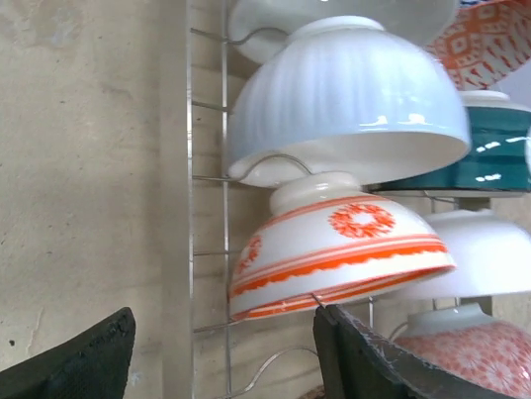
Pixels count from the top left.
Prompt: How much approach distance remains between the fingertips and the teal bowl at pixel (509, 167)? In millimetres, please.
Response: 107

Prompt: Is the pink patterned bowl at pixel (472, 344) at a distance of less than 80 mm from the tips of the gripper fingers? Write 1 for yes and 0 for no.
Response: 0

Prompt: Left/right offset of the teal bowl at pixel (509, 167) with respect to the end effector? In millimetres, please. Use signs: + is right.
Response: +149

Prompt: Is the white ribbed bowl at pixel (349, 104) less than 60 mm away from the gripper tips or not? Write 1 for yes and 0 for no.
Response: 0

